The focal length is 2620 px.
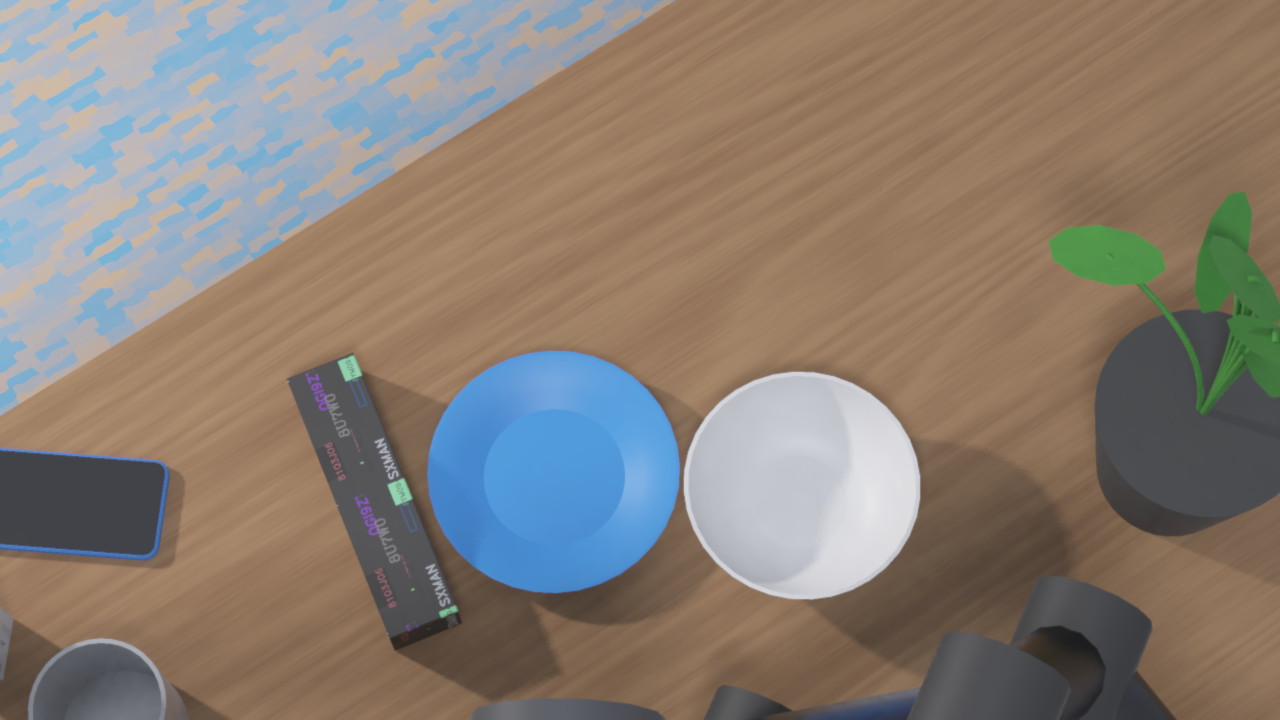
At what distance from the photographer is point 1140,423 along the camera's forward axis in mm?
1728

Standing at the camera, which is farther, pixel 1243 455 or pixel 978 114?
pixel 978 114

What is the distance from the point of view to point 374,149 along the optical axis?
9.428ft

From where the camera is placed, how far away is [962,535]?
1.838 m

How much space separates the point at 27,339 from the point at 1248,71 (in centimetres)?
141.1

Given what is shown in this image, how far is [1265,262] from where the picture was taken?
190.3cm

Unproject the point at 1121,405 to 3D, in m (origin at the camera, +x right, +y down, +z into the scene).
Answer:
(0.318, 0.030, 1.732)

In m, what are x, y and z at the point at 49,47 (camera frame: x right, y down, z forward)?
(-0.657, -0.347, 2.915)

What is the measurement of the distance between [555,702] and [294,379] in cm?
61.3

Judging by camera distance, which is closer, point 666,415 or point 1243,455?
point 1243,455

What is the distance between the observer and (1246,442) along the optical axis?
172.3 cm

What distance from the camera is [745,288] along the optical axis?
1.899 meters

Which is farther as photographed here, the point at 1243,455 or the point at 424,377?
the point at 424,377

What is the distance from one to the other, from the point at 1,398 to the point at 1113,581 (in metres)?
1.394

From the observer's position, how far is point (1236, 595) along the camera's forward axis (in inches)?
71.77

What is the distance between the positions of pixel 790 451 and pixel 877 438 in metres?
0.064

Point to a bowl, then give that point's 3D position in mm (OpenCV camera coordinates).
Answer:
(802, 485), at (114, 88, 1846)

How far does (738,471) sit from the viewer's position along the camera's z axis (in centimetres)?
184.6
